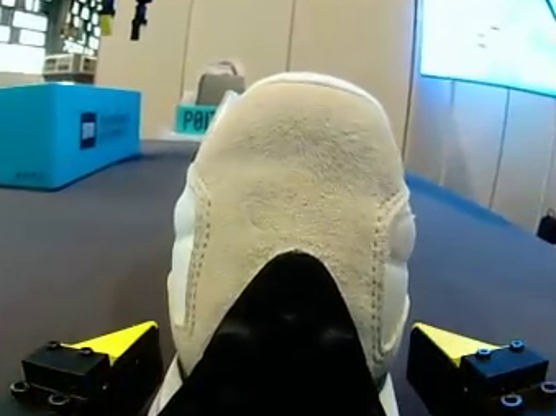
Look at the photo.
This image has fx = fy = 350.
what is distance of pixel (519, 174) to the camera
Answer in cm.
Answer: Approximately 213.5 cm.
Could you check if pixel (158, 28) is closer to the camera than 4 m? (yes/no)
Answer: yes
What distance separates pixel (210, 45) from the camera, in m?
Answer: About 2.219 m.
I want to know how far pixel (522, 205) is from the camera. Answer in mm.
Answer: 2205 mm.
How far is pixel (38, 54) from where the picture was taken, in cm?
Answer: Roughly 474.3 cm.
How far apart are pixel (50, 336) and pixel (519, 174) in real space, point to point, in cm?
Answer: 278.2 cm
